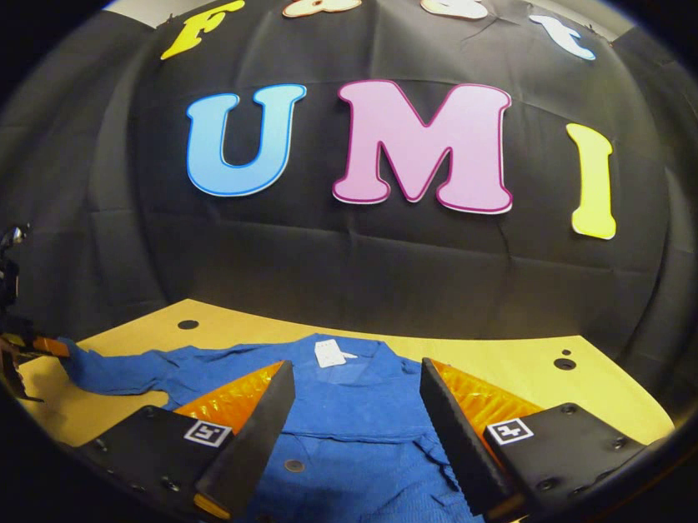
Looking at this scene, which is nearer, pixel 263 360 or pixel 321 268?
pixel 263 360

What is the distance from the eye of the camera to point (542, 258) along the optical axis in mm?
458

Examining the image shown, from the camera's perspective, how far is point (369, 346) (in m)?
0.49

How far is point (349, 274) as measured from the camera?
1.860 ft

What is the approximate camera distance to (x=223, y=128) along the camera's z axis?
50.6cm

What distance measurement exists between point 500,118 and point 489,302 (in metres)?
0.44

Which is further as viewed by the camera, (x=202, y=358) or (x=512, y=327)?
(x=512, y=327)

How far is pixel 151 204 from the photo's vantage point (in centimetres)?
59.7

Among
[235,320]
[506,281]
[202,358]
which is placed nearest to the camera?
[202,358]

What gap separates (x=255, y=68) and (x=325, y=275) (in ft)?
2.01

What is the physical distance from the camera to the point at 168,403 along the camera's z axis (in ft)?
0.91

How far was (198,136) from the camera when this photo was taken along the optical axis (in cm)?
51.2

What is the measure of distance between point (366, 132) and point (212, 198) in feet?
1.29

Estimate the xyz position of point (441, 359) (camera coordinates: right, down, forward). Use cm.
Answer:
(17.7, 21.6, 46.1)

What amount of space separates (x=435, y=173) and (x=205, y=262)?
0.60 meters

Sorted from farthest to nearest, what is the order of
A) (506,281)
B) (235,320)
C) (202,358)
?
(235,320), (506,281), (202,358)

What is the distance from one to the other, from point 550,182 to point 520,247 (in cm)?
17.2

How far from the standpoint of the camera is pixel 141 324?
50.3 centimetres

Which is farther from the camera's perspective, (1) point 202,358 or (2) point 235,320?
(2) point 235,320

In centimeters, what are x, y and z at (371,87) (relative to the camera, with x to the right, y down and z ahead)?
(4.5, -41.2, 44.3)

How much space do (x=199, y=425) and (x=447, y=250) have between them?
1.676ft

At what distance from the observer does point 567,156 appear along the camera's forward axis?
1.258 ft

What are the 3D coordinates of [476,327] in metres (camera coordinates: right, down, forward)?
(0.289, 0.174, 0.542)
